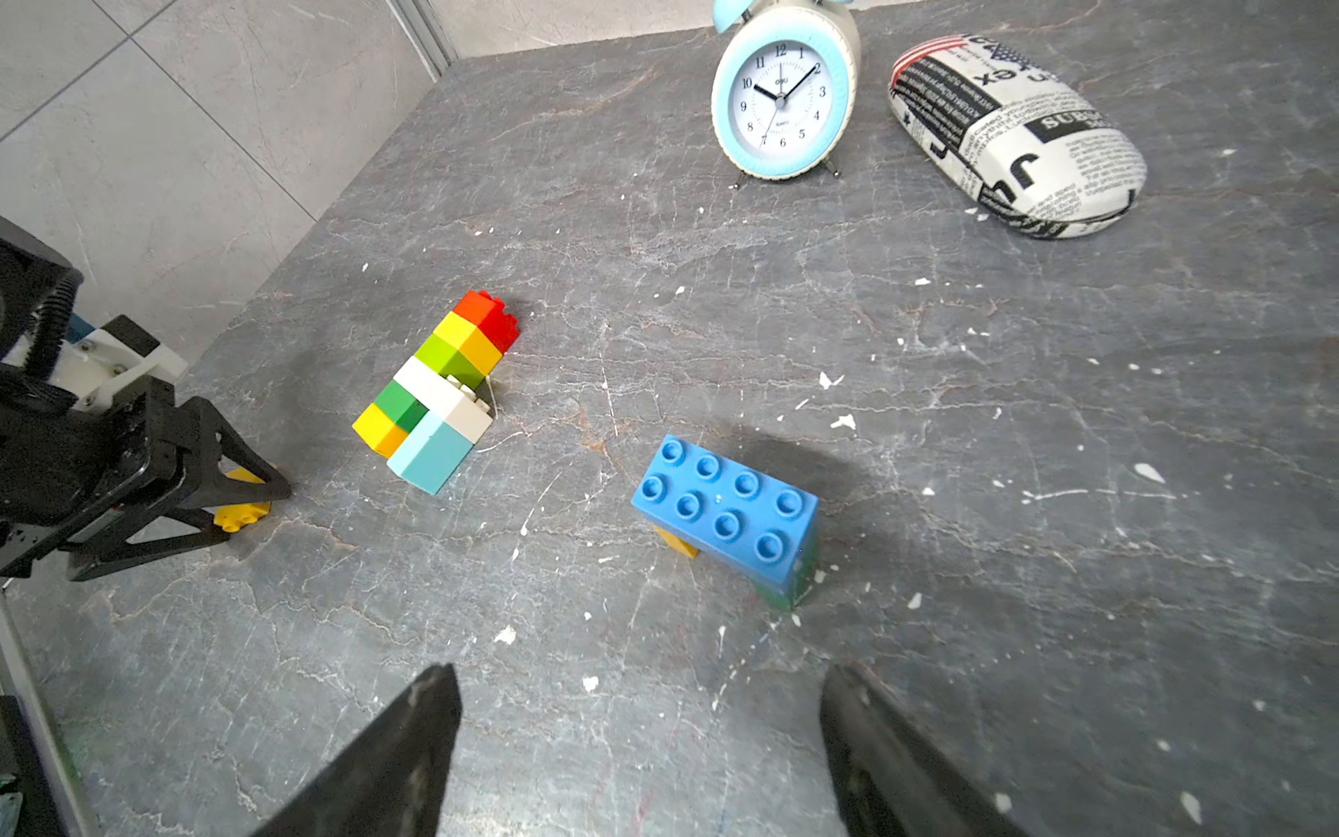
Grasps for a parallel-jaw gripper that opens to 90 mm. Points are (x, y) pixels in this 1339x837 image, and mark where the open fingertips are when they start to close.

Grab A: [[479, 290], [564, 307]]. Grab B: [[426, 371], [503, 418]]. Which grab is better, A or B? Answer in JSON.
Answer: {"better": "B", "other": "misses"}

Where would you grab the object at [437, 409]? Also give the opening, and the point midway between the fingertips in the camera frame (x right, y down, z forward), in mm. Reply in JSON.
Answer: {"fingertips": [[400, 487], [485, 384]], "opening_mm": 79, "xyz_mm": [-129, 9, 302]}

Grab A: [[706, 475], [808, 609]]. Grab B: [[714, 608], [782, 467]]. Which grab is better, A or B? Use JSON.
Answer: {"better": "B", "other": "finger_hits_object"}

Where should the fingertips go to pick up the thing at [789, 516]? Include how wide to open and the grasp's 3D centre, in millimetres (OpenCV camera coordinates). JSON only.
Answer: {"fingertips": [[699, 589], [757, 465]], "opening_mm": 55, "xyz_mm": [35, 41, 195]}

